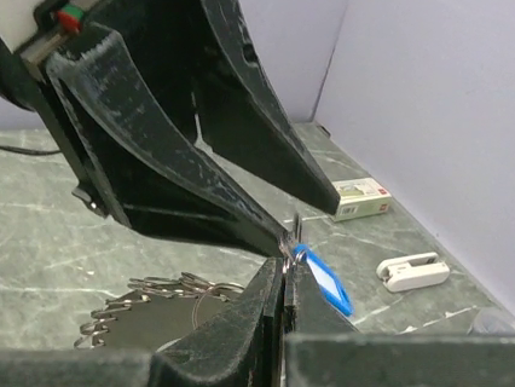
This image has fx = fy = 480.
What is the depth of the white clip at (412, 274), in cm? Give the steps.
Actual size ≈ 4.4 cm
Edges: (410, 256), (415, 289)
Size in the image = √((415 − 410)² + (289 − 256)²) = 33 px
Distance from the camera = focal length × actual size / size in the image = 480 × 4.4 / 33 = 64.0 cm
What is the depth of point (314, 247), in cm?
66.3
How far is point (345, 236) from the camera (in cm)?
70.1
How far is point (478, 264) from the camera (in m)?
0.728
